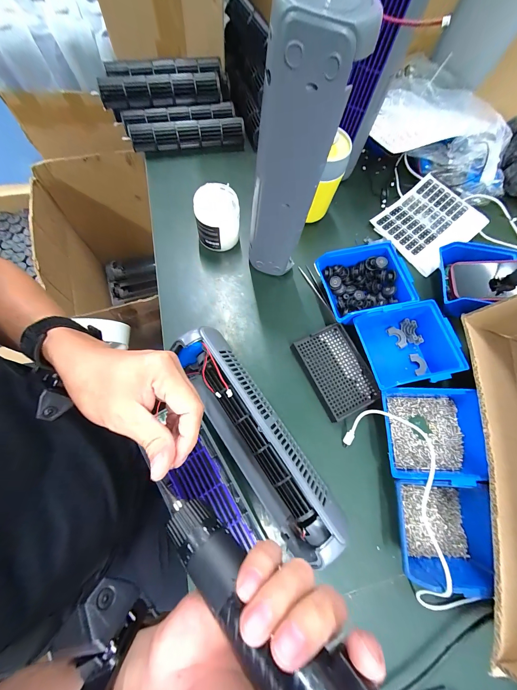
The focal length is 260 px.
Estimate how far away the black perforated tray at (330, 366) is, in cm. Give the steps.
Edges: (315, 333), (359, 411)
Physical span ≈ 14.1 cm
Apparent span = sqrt((359 - 315)^2 + (411 - 333)^2) = 90 px
Distance from the camera = focal length * physical span / apparent span = 260 * 14.1 / 90 = 40.7 cm
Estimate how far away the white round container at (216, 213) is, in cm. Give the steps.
Edges: (216, 182), (216, 251)
Physical span ≈ 12.2 cm
Apparent span = 251 - 182 = 69 px
Distance from the camera = focal length * physical span / apparent span = 260 * 12.2 / 69 = 46.0 cm
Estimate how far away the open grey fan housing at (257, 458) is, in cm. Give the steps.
Edges: (191, 330), (327, 565)
Physical span ≈ 34.9 cm
Apparent span = sqrt((327 - 191)^2 + (565 - 330)^2) = 272 px
Distance from the camera = focal length * physical span / apparent span = 260 * 34.9 / 272 = 33.4 cm
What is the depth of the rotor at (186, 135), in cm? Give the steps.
Edges: (129, 138), (244, 131)
Physical span ≈ 24.0 cm
Apparent span = sqrt((244 - 129)^2 + (138 - 131)^2) = 115 px
Distance from the camera = focal length * physical span / apparent span = 260 * 24.0 / 115 = 54.3 cm
